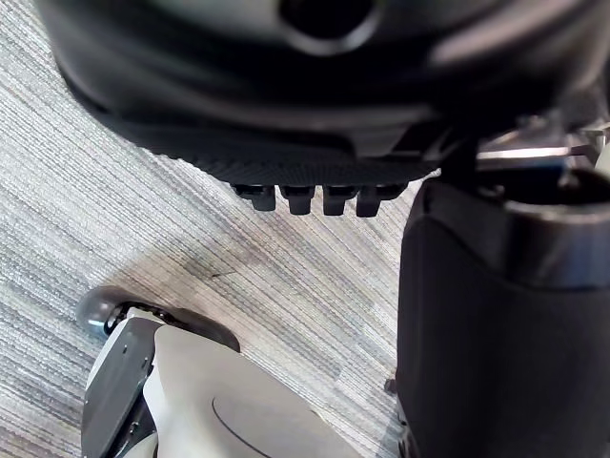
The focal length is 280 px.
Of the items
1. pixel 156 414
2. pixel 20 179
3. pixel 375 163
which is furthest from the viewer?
pixel 20 179

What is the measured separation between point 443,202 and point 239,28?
48mm

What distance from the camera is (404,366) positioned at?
65 mm

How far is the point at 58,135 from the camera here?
0.347 meters

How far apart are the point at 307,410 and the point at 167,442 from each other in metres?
0.074

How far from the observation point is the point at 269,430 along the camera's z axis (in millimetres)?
128

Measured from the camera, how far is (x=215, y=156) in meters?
0.063

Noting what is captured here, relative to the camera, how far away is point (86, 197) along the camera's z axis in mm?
355

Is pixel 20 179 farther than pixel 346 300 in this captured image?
No

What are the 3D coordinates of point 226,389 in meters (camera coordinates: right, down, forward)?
(-0.045, 0.074, 0.143)

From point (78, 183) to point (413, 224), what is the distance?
1.413 feet

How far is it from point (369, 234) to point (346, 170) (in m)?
0.482

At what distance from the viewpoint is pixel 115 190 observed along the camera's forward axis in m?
0.367

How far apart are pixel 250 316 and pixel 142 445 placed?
0.290 meters

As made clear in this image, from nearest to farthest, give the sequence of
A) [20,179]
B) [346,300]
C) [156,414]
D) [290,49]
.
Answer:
[290,49] < [156,414] < [20,179] < [346,300]

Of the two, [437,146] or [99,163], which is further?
[99,163]

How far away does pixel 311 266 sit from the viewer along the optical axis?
1.566 ft

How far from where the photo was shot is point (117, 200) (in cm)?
36.7

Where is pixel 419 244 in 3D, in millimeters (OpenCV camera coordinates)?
(25, 0, 68)

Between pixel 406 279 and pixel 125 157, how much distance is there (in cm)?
42.5

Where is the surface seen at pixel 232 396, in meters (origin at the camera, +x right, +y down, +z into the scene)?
(-0.041, 0.076, 0.141)

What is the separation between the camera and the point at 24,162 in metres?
0.332

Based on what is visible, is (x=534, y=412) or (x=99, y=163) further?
(x=99, y=163)
